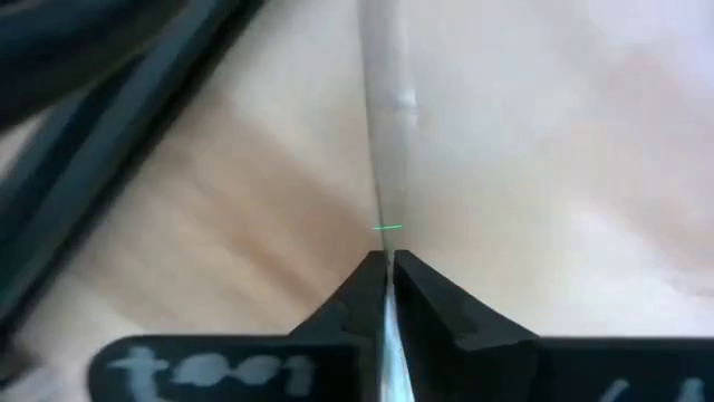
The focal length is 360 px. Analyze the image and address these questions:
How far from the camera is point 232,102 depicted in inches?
4.33

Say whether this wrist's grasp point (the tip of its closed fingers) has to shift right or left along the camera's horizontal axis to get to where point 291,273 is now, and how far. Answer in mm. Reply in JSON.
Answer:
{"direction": "left", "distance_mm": 33}

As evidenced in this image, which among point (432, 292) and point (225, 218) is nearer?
point (432, 292)

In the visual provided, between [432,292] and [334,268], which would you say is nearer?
[432,292]

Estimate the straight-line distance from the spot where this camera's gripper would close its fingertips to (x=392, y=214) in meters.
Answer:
0.02

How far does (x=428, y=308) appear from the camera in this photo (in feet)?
0.23

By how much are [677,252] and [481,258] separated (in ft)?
0.19

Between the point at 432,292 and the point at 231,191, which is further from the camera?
the point at 231,191

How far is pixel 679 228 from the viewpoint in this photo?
0.352 ft

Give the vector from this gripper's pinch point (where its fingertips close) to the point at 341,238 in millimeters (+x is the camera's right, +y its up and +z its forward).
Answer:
(-16, 8, 6)

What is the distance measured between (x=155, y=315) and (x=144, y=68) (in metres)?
0.08

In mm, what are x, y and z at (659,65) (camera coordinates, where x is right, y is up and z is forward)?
(84, 39, 100)

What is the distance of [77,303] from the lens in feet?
0.41

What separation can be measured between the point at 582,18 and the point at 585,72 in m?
0.01

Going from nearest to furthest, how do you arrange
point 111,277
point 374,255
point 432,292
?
point 432,292 < point 374,255 < point 111,277

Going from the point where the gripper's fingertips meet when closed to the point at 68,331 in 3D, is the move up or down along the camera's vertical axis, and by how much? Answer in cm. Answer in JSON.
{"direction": "down", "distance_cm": 2.6}

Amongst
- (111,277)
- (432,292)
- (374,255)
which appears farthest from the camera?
(111,277)

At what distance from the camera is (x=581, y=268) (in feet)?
0.37

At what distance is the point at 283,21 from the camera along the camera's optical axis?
104 millimetres

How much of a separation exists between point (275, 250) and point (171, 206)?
37 millimetres

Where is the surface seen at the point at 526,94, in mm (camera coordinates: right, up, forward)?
(48, 32, 104)

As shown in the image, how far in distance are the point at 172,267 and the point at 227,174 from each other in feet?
0.13

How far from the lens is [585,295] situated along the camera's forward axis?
0.11 m

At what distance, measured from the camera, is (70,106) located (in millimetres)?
105

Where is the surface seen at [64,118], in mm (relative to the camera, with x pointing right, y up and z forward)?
(-88, 26, 106)

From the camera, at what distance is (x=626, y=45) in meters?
0.10
